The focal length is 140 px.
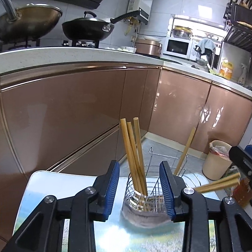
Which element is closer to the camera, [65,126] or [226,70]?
[65,126]

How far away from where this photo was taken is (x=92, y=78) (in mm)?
467

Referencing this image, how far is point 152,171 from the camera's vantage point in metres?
1.03

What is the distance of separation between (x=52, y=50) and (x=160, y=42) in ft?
5.03

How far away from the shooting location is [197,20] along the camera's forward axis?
3.793 feet

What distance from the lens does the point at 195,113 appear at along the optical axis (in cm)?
108.2

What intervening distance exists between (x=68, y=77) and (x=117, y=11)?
1.20m

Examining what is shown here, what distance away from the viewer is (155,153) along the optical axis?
47.18 inches

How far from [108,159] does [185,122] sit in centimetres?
75.9

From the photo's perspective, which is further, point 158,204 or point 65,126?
point 65,126

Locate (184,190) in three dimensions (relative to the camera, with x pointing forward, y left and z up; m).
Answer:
(0.077, -0.036, -0.041)

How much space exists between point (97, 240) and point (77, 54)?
0.48 metres

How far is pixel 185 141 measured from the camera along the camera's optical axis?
1.22m

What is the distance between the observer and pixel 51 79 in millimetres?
326

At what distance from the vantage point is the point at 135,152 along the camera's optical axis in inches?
9.68

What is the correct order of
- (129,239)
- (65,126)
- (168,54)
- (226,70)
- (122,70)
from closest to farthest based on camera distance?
(129,239) → (65,126) → (122,70) → (226,70) → (168,54)

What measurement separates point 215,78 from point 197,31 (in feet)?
2.91

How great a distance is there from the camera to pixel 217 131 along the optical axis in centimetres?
102.6

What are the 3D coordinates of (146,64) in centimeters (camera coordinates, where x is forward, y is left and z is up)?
(81.4, -12.4, 38.8)

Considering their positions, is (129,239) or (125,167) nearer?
(129,239)

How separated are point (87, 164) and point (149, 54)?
1258mm

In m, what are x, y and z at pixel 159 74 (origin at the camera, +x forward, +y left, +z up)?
(1.101, -0.275, 0.440)

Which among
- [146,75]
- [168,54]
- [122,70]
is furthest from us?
[168,54]
